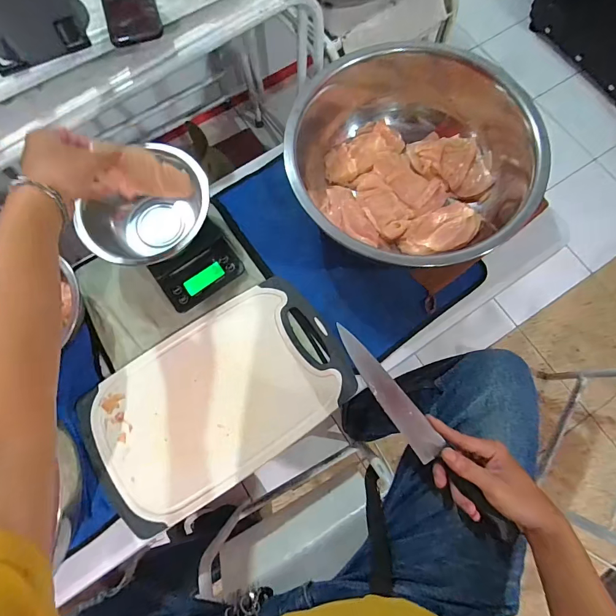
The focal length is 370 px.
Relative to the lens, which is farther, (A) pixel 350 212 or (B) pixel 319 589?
(A) pixel 350 212

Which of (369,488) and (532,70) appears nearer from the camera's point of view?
(369,488)

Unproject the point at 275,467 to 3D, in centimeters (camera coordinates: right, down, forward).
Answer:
(-8.5, 41.8, 97.2)

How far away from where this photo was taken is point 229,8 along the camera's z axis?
0.578m

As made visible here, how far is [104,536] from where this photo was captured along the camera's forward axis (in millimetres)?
498

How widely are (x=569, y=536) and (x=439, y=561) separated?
0.499 ft

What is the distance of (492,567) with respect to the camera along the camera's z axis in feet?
1.425

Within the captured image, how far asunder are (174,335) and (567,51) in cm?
164.0

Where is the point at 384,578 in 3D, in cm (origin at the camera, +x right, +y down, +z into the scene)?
(9.4, 33.5, 45.7)

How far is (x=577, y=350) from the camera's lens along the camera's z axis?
1040mm

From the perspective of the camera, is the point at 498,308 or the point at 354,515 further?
the point at 498,308

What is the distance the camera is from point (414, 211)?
60.8cm

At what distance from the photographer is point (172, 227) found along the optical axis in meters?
0.619

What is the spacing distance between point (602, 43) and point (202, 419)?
5.243ft

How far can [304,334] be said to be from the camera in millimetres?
575

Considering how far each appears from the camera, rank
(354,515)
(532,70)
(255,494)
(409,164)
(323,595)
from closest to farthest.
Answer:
(323,595) → (354,515) → (409,164) → (255,494) → (532,70)

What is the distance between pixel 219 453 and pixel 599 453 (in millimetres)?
997

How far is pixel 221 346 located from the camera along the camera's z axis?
0.574 meters

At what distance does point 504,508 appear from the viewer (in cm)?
40.1

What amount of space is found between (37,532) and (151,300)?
40.0 centimetres

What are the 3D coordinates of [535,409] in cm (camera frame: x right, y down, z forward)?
(30.2, 13.5, 49.2)

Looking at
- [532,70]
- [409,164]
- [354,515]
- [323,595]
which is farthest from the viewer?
[532,70]

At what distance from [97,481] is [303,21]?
809mm
